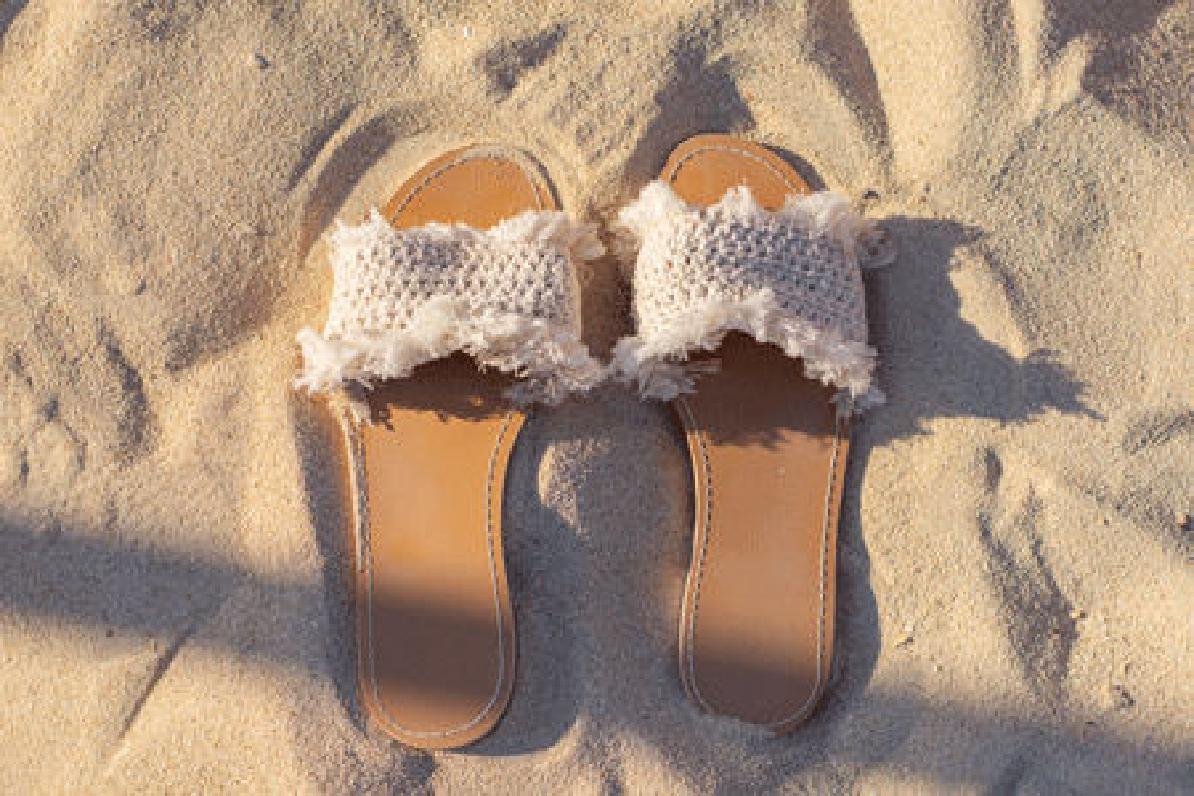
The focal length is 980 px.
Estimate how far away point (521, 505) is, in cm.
41.9
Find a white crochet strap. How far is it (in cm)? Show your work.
Pixel: (457, 303)
Endpoints: (298, 335), (579, 295)
Size in the image = sqrt((579 - 298)**2 + (335 - 295)**2) = 284 px
Actual size ~ 11.7 cm
Depth = focal length * actual size / size in the image = 980 * 11.7 / 284 = 40.4 cm
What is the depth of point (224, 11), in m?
0.431
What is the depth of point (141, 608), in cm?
41.5
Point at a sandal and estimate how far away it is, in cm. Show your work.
Pixel: (447, 423)
Endpoints: (420, 746), (473, 147)
Size in the image = sqrt((473 - 420)**2 + (746 - 147)**2) = 601 px
Actual size ~ 25.5 cm
Depth = focal length * actual size / size in the image = 980 * 25.5 / 601 = 41.6 cm
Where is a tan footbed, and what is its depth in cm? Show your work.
Pixel: (441, 500)
Endpoints: (425, 744), (468, 149)
Size in the image = sqrt((468 - 425)**2 + (744 - 149)**2) = 597 px
Actual size ~ 25.4 cm
Depth = focal length * actual size / size in the image = 980 * 25.4 / 597 = 41.7 cm
